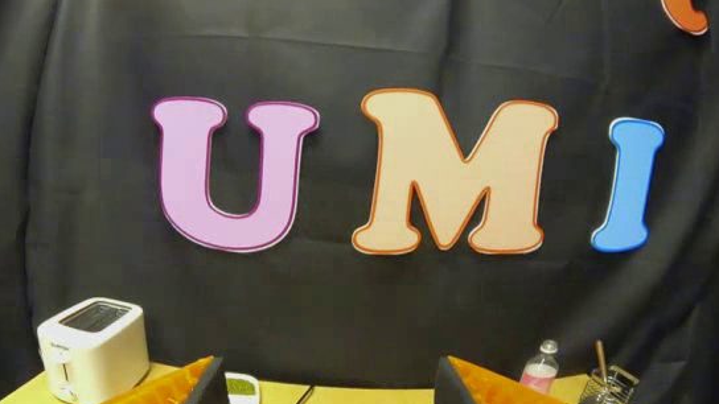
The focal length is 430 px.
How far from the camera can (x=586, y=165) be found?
0.706 m

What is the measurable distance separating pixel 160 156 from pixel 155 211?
113 mm

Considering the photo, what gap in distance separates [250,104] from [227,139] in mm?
76

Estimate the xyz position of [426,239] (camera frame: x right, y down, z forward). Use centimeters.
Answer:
(11.4, 7.3, 71.2)

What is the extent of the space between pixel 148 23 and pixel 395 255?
0.657m

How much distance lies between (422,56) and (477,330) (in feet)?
1.887

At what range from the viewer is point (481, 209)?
70.2 cm

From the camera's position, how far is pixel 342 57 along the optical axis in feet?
2.179

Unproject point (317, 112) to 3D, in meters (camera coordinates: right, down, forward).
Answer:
(-0.067, -0.165, 0.671)

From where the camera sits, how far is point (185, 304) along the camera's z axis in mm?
712

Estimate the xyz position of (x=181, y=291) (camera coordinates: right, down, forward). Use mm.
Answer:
(-322, 189, 709)

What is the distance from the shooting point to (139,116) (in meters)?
0.667

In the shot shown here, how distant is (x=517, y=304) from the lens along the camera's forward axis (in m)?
0.745

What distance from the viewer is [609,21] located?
66.6 centimetres

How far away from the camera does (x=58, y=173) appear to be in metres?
0.663

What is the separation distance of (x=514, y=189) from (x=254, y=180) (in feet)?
1.454

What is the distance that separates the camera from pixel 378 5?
659mm

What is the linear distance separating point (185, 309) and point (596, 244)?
0.782m
